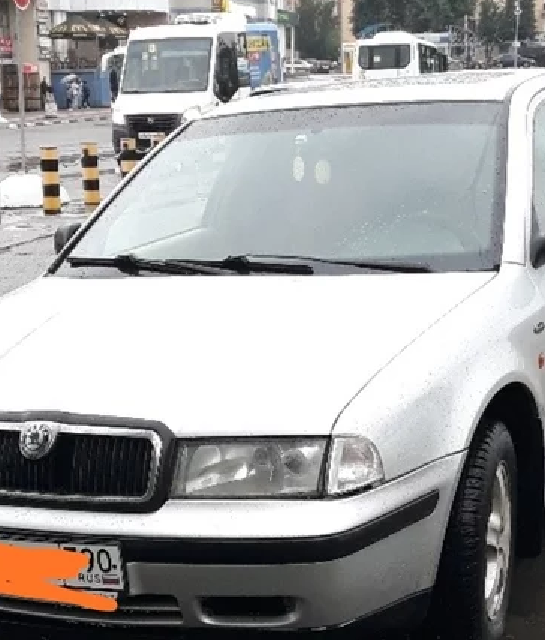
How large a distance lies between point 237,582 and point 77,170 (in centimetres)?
2445

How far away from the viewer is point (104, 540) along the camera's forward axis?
11.5ft

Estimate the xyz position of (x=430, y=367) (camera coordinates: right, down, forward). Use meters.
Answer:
(0.43, 0.13, 3.80)

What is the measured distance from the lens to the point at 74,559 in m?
3.54

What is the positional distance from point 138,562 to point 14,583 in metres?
0.38

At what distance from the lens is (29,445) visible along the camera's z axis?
141 inches

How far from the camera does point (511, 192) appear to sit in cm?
468

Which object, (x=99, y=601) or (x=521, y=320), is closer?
(x=99, y=601)

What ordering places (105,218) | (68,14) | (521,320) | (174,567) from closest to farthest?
(174,567) < (521,320) < (105,218) < (68,14)

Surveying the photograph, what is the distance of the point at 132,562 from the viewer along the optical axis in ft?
11.4

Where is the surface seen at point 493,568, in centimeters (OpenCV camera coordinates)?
(67, 75, 420)

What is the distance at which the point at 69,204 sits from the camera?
20.2 meters

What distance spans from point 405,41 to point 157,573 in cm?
4457

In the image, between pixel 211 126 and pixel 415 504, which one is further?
pixel 211 126

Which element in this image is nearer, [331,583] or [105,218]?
[331,583]

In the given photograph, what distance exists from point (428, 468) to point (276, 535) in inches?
20.6

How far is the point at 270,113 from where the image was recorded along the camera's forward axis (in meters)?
5.39

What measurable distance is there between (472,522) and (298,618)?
0.64 metres

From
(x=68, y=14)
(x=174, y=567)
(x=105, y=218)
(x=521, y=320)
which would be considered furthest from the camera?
(x=68, y=14)

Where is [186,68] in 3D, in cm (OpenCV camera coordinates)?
(-183, -531, 3003)

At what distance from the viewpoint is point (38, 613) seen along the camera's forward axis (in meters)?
3.66

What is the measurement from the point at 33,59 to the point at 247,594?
6942 centimetres

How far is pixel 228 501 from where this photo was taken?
11.5ft
